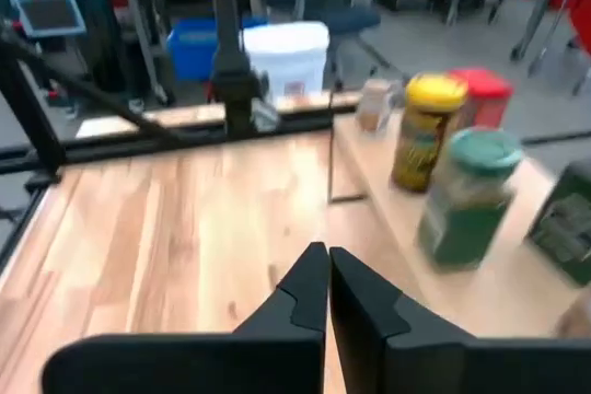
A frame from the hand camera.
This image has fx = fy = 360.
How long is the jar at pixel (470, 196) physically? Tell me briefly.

The span of the jar at pixel (470, 196) along its longest direction is 10.5 centimeters.

